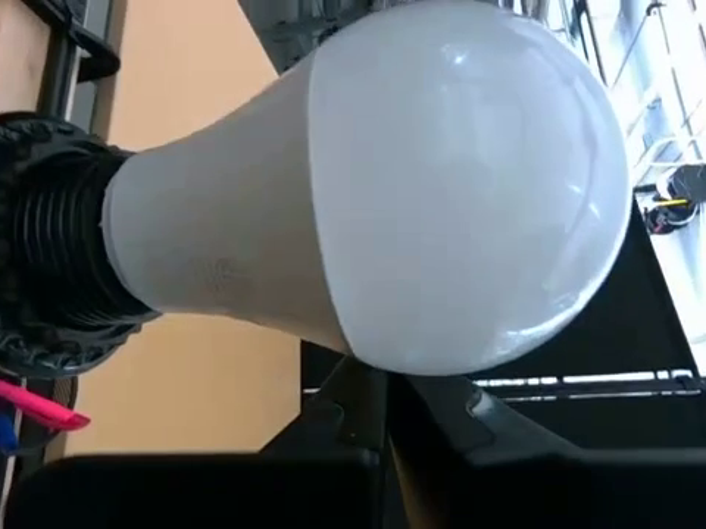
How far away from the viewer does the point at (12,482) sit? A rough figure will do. about 40 cm
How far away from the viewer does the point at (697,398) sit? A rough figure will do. about 102 cm
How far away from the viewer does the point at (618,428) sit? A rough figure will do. about 104 cm
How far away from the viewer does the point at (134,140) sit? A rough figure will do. about 61 cm
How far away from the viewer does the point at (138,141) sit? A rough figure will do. about 62 cm
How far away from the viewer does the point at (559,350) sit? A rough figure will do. about 113 cm
